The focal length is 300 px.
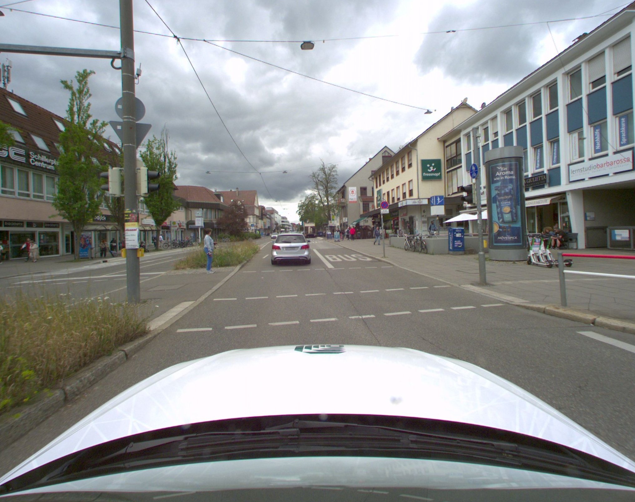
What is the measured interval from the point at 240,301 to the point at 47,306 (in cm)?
362

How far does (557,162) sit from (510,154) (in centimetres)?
710

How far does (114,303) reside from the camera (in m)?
3.80

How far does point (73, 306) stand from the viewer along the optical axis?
10.4ft

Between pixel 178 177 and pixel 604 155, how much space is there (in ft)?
115

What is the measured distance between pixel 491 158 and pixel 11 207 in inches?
1231

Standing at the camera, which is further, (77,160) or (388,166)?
(388,166)

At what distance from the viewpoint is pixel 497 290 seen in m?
7.39

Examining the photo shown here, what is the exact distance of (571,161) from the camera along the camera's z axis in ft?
52.0

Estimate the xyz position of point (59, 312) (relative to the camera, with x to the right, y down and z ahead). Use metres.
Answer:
(-2.83, 0.66, 3.35)

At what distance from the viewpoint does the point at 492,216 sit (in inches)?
517

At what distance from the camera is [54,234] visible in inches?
1136

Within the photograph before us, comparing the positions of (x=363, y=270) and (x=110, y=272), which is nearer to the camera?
(x=363, y=270)

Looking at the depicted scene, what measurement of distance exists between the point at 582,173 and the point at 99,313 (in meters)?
20.2

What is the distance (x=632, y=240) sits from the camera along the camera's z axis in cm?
1392

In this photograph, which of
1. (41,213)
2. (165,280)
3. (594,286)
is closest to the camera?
(594,286)

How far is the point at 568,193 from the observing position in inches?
643

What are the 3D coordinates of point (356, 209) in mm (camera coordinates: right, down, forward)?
(7585, -8061, 58591)

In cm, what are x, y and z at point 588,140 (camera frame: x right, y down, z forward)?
(1340, -537, 1469)

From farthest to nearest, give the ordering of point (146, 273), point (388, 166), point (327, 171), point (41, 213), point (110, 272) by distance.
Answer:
point (327, 171) > point (388, 166) > point (41, 213) > point (110, 272) > point (146, 273)

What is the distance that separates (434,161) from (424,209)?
472cm

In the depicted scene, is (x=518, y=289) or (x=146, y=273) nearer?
(x=518, y=289)

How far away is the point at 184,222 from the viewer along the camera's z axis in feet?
184
